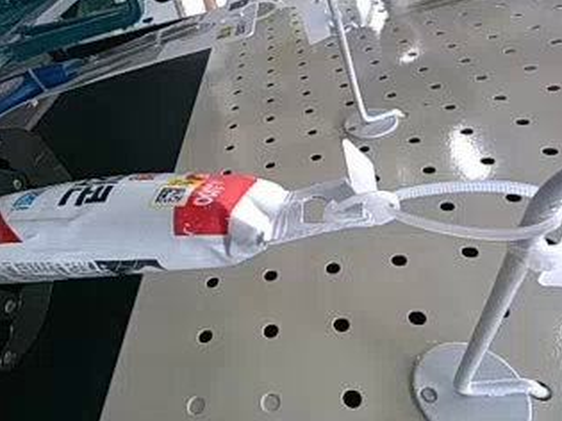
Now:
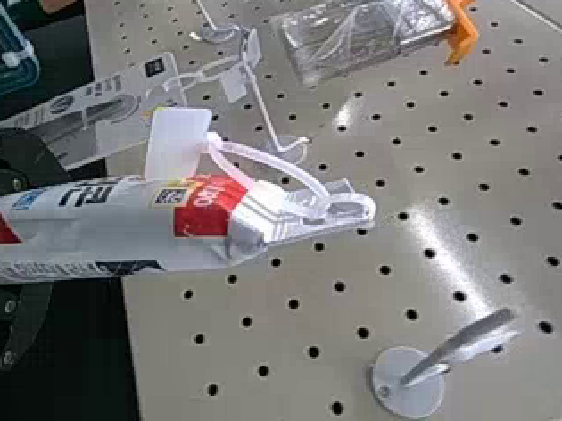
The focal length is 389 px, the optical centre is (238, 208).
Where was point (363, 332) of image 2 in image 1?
[417, 317]
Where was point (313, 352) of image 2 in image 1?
[340, 325]
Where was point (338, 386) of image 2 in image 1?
[363, 372]
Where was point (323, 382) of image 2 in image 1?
[348, 368]
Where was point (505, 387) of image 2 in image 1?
out of view
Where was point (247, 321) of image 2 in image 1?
[273, 279]
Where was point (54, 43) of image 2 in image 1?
hidden
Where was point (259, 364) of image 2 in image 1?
[270, 323]
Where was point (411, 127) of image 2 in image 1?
[547, 110]
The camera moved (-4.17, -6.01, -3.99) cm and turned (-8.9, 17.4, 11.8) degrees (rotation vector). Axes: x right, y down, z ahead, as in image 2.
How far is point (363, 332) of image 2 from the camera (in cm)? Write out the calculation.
Same point in image 1: (417, 317)
Lens distortion: small
Without the rotation = (417, 317) rotated by (8.9, -17.4, -11.8) degrees = (296, 225)
Disparity in y = 225 − 332 = -107 px
Pixels from centre = 225 − 208 = 17 px
Depth = (focal length × move down − pixels from centre × move ahead) / disparity = (389 × (-6.01) − 17 × (-3.99)) / (-107) = (-2337.89 − (-67.83)) / (-107) = -2270.06 / (-107) = 21.2 cm
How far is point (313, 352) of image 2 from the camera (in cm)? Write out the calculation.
Same point in image 1: (340, 325)
Lens distortion: small
Without the rotation = (340, 325) rotated by (8.9, -17.4, -11.8) degrees = (233, 249)
Disparity in y = 249 − 352 = -103 px
Pixels from centre = 249 − 208 = 41 px
Depth = (focal length × move down − pixels from centre × move ahead) / disparity = (389 × (-6.01) − 41 × (-3.99)) / (-103) = (-2337.89 − (-163.59)) / (-103) = -2174.3 / (-103) = 21.1 cm
